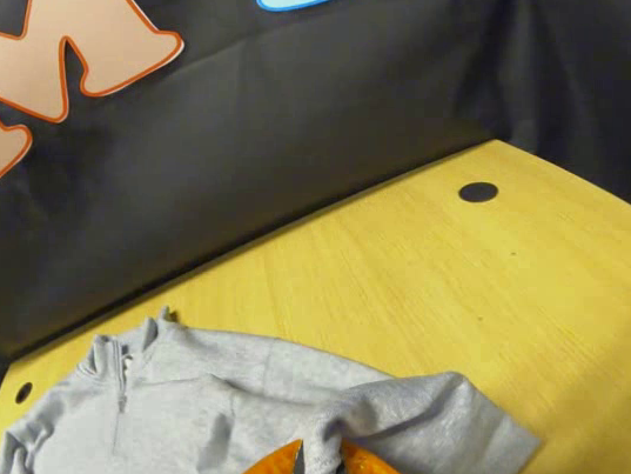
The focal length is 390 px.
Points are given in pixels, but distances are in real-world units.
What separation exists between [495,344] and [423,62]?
47.5 cm

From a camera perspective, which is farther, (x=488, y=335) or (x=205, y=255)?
(x=205, y=255)

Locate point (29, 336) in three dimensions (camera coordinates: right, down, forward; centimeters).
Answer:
(-55.6, 19.5, 55.2)

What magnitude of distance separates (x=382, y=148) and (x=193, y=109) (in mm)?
288

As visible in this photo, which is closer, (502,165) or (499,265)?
(499,265)

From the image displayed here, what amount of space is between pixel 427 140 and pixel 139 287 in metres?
0.554

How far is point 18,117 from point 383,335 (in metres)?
0.581

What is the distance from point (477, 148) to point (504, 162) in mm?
79

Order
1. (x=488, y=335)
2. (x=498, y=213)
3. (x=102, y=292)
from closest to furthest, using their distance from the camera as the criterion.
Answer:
(x=488, y=335)
(x=498, y=213)
(x=102, y=292)

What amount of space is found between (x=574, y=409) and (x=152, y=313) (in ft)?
1.848

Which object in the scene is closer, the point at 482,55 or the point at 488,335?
the point at 488,335

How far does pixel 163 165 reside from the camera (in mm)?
499

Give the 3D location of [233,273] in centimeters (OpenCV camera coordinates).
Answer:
(-12.1, 5.9, 54.3)

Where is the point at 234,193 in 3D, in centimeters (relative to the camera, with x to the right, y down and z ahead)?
(-11.9, -7.5, 54.6)

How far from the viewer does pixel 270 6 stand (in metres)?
0.437

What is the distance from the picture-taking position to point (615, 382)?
20.5 centimetres

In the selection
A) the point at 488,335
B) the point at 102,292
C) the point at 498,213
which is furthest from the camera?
the point at 102,292

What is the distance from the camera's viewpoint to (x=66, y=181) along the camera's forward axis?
47.1 centimetres

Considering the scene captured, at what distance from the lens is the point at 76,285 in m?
0.542

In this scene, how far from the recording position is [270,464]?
4.30 inches

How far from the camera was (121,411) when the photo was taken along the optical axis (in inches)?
13.45

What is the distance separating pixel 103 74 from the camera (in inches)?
16.37

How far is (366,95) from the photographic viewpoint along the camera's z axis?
1.719 ft
